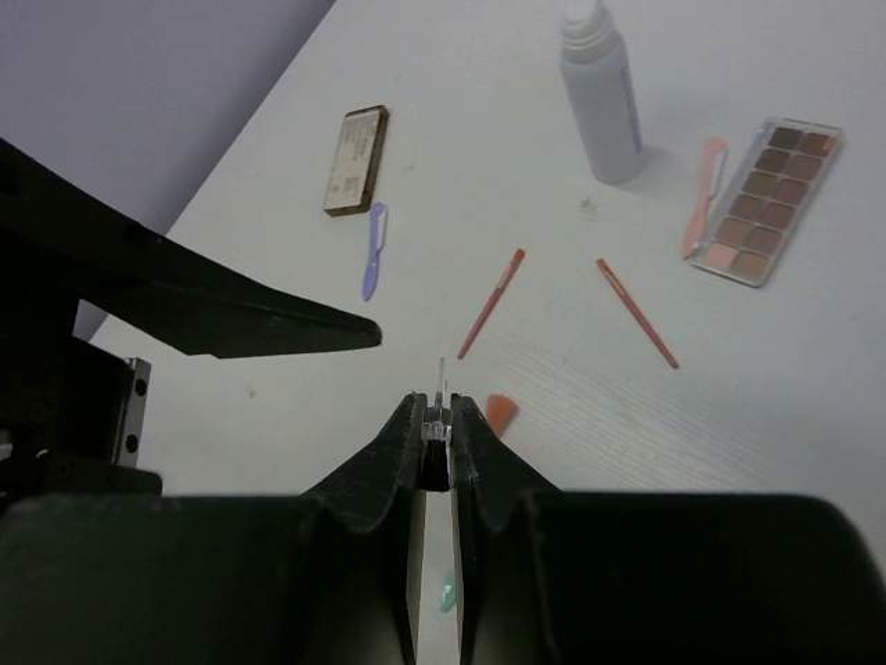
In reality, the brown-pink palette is 5.4 centimeters wide.
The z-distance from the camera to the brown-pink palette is 38.5 centimeters.
